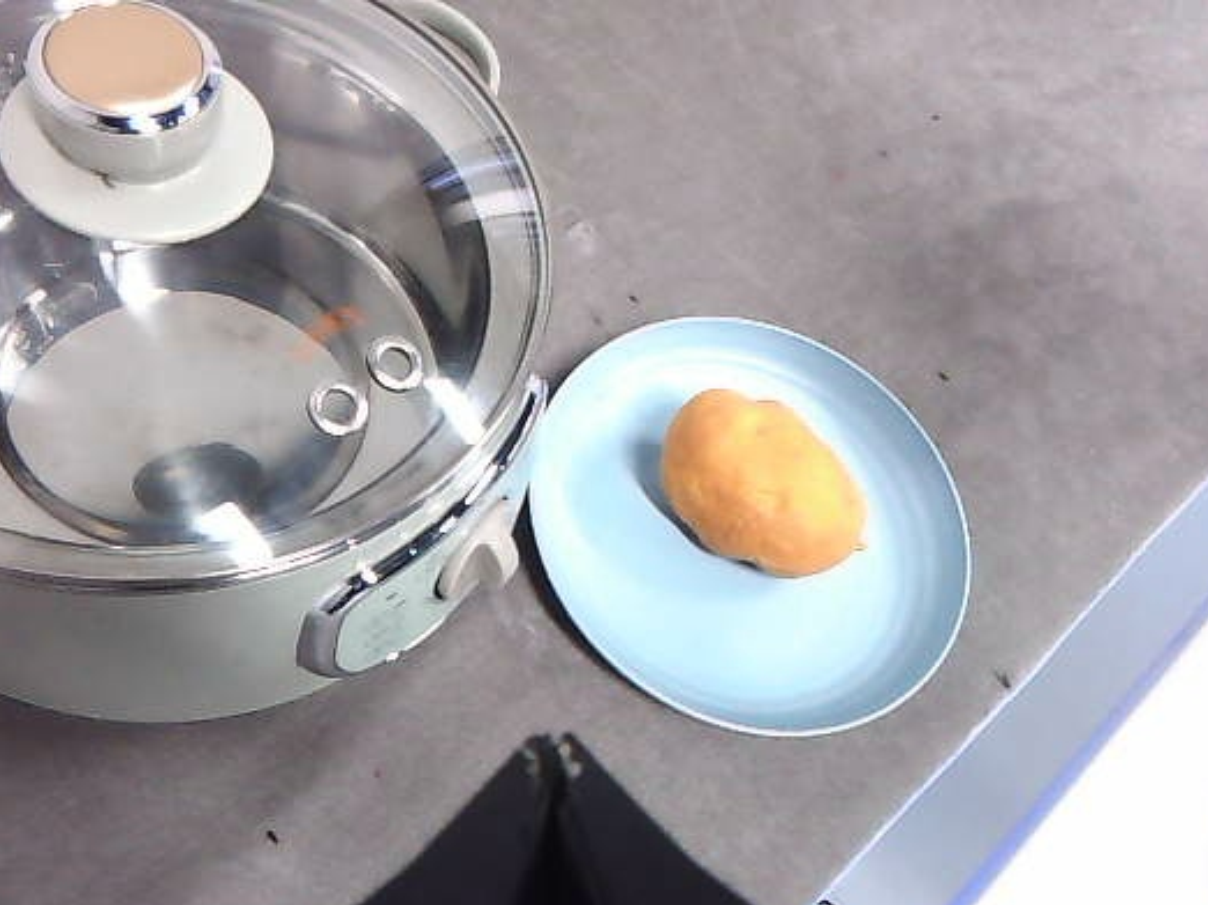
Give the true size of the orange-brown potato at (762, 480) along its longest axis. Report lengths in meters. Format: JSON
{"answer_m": 0.092}
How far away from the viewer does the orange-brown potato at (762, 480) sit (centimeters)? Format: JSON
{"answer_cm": 42.4}
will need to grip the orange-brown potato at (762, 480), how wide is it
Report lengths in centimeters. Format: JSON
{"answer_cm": 6.5}
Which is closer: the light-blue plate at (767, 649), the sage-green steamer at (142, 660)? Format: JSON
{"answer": "sage-green steamer"}
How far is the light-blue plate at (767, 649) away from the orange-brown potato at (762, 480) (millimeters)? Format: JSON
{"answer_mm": 72}
